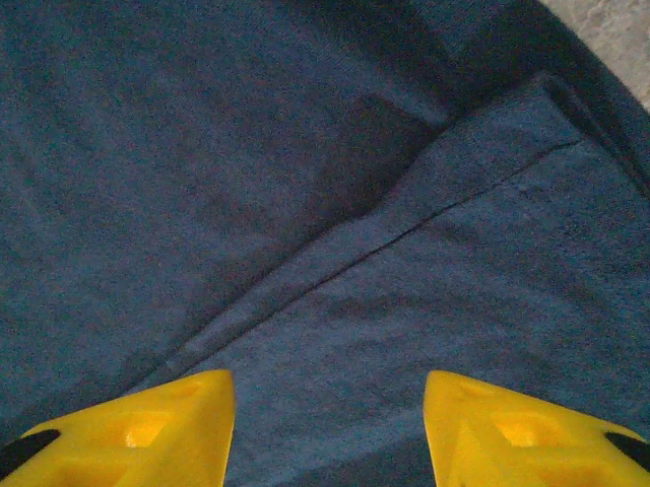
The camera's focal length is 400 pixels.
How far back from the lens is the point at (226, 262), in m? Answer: 0.16 m.
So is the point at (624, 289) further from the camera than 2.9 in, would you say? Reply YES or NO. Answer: YES.
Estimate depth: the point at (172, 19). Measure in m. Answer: 0.13 m.
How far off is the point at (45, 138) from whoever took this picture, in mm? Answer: 161 mm.
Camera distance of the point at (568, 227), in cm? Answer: 12 cm.
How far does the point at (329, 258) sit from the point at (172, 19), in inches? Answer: 4 in.
